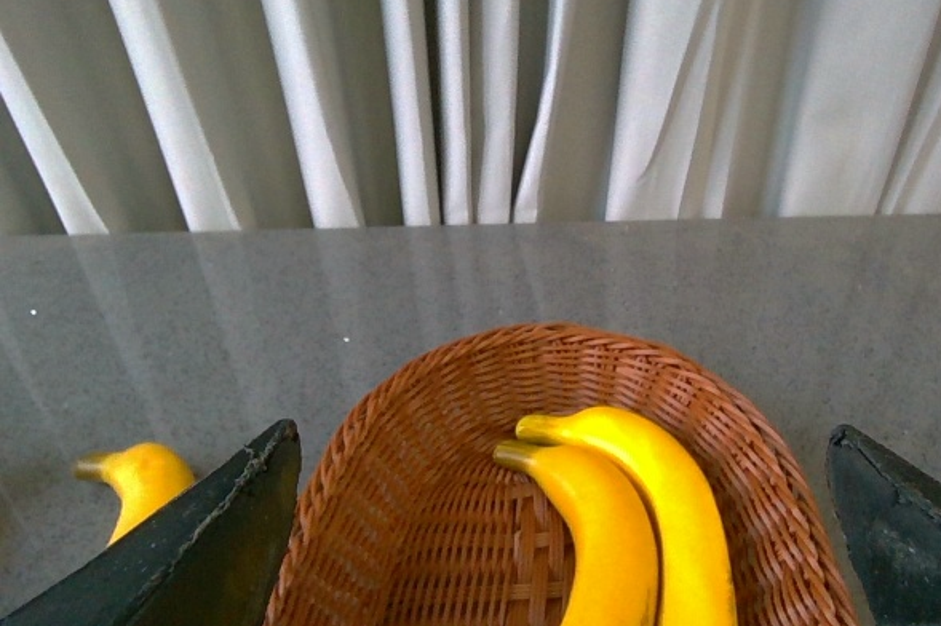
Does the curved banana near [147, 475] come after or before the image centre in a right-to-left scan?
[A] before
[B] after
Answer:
B
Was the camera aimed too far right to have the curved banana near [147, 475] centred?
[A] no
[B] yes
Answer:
B
